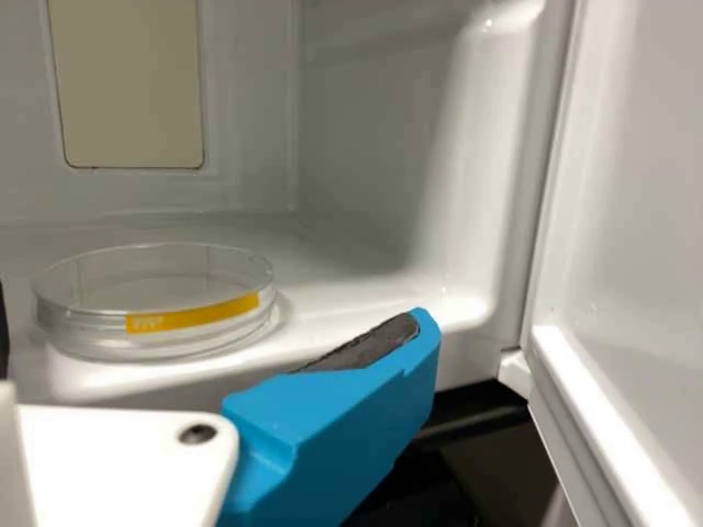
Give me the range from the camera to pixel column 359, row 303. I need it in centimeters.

The camera is 23.6 centimeters from pixel column 359, row 303.

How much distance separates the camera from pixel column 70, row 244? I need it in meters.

About 0.319 meters from the camera.

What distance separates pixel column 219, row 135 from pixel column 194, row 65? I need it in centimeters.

Around 5.4 centimeters, point to point.

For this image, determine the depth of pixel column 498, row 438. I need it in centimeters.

About 23.8 centimeters.

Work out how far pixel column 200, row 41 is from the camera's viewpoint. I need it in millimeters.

Approximately 376 millimeters.

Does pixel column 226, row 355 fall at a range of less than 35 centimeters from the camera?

yes

